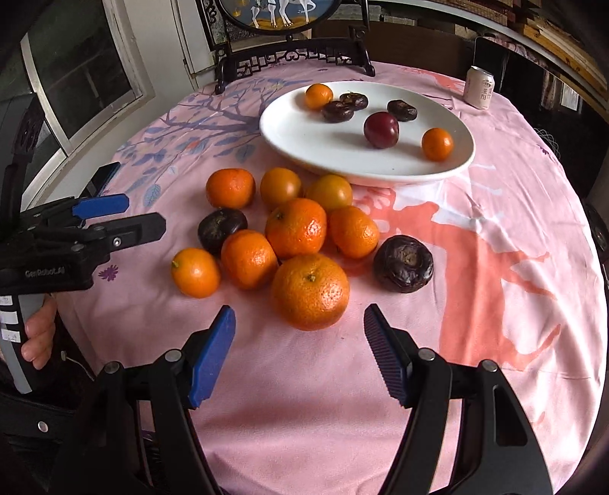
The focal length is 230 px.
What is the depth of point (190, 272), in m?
0.138
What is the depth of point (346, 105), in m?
0.259
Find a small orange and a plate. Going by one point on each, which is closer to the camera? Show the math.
Small orange: at (309, 291), depth ~ 11.9 cm
Plate: at (299, 133), depth ~ 26.1 cm
Depths: 11.9 < 26.1
Closer: small orange
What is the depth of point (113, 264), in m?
0.191
